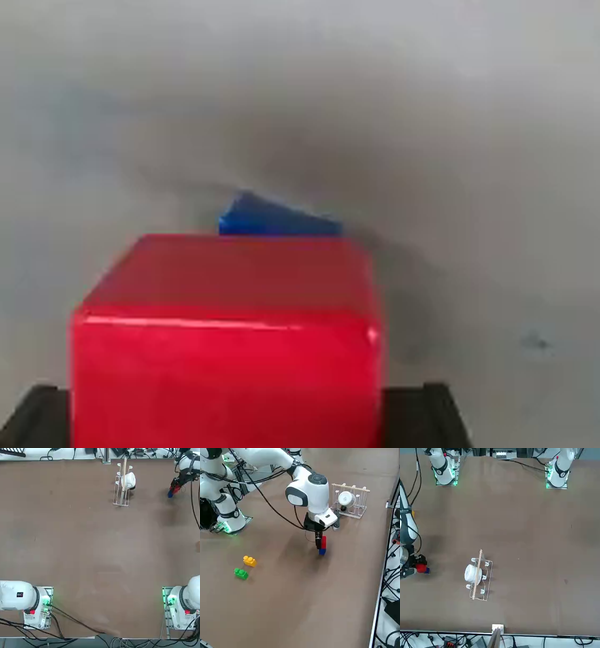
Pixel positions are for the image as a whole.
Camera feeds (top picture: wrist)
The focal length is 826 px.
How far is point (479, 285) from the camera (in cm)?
23.5
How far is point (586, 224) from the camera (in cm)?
23.1
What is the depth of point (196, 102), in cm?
23.1
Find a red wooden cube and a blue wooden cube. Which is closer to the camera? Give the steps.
Red wooden cube: at (224, 408), depth ≈ 11.6 cm
Blue wooden cube: at (275, 220), depth ≈ 22.5 cm
Depths: 11.6 < 22.5
Answer: red wooden cube
